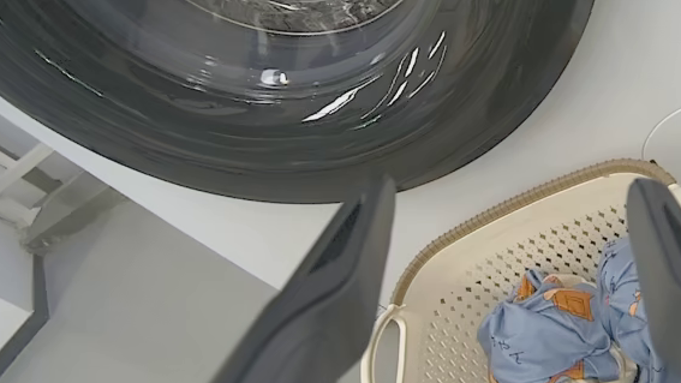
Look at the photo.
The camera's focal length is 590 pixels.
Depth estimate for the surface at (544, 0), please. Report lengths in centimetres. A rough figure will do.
35 cm
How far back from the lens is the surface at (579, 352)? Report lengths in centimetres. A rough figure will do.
47 cm
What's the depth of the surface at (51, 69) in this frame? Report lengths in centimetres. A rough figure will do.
50 cm
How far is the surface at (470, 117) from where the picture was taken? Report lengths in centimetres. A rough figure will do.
44 cm
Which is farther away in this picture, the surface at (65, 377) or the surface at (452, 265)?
the surface at (65, 377)
